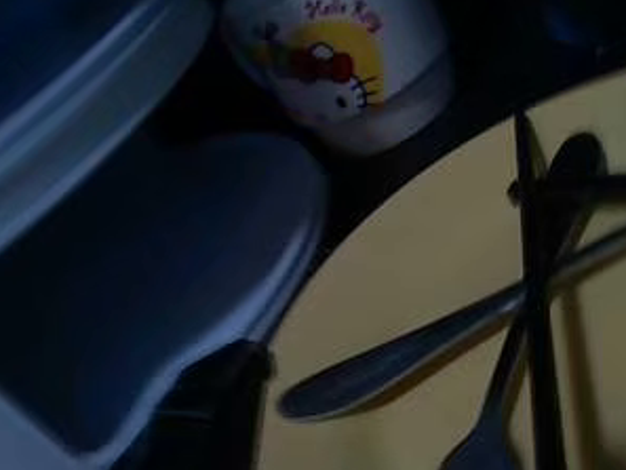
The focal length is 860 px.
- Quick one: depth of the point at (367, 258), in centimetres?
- 29.0 cm
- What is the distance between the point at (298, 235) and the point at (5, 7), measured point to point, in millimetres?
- 187 mm
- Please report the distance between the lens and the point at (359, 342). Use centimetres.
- 26.8 cm
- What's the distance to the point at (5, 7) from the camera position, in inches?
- 16.1 in
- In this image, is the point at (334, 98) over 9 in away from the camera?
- yes
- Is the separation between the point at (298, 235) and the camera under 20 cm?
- no
